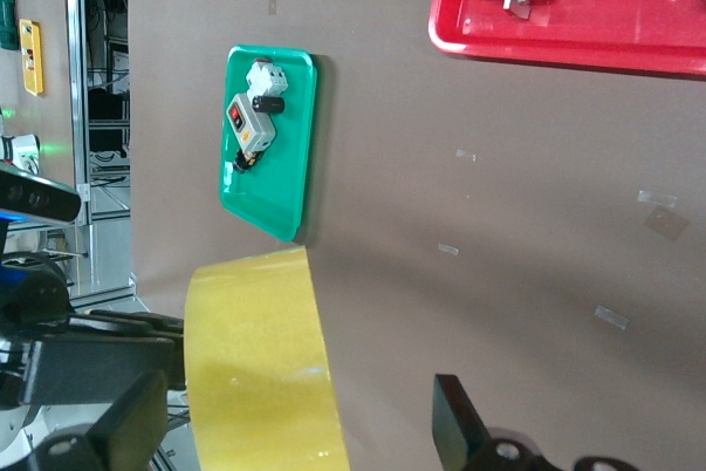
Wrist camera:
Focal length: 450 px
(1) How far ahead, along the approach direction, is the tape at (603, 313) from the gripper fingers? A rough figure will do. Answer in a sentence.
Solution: Depth-wise, along the approach, the tape at (603, 313) lies in front of the fingers by 31cm.
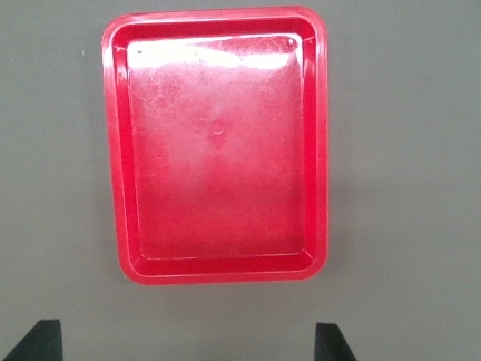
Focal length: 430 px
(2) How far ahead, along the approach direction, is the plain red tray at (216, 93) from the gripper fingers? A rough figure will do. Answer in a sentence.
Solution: Depth-wise, along the approach, the plain red tray at (216, 93) lies in front of the fingers by 39cm.
